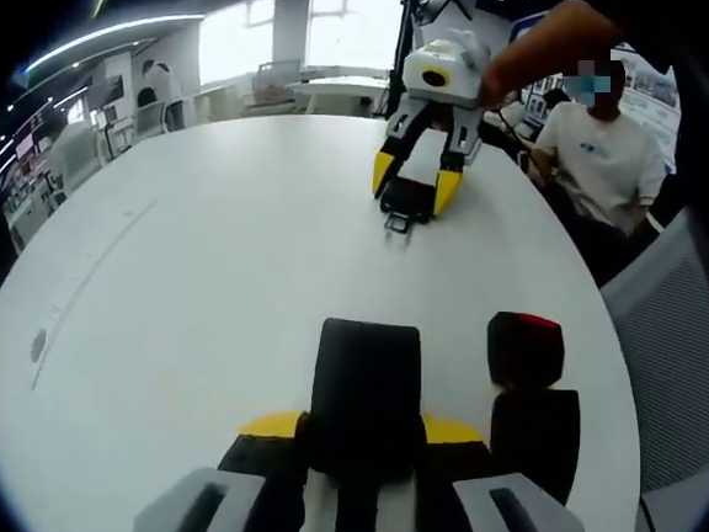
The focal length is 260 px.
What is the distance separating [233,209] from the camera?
24.5 cm

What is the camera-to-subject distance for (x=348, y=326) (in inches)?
4.54

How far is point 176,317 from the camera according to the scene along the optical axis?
14.9 cm

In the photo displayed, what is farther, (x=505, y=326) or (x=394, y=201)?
(x=394, y=201)

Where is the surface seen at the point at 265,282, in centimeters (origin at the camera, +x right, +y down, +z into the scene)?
(-6.3, 1.1, 17.8)

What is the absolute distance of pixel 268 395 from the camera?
0.121 m

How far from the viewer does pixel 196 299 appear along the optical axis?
162 mm

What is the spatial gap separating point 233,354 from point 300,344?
4.2cm

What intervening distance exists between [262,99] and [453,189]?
10.558 feet

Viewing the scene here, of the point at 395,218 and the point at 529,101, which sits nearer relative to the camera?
the point at 395,218

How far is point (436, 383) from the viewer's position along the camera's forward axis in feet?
0.433

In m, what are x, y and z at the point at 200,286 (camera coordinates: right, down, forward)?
(-0.115, 0.012, 0.171)

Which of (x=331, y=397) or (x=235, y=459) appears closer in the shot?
(x=235, y=459)

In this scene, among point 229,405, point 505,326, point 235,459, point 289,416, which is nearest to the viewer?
point 235,459

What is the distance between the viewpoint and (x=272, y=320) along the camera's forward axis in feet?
0.509

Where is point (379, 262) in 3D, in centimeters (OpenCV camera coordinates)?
(1.9, -0.2, 20.0)

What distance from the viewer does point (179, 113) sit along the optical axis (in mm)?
2449

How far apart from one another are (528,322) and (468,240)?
0.384 feet

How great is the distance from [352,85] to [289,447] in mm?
2042

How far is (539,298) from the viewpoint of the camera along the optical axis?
0.186m

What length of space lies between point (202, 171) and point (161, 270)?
213 millimetres

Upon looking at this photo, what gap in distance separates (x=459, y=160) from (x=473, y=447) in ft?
0.801

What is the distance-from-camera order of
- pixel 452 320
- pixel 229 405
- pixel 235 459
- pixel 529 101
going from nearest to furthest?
pixel 235 459
pixel 229 405
pixel 452 320
pixel 529 101
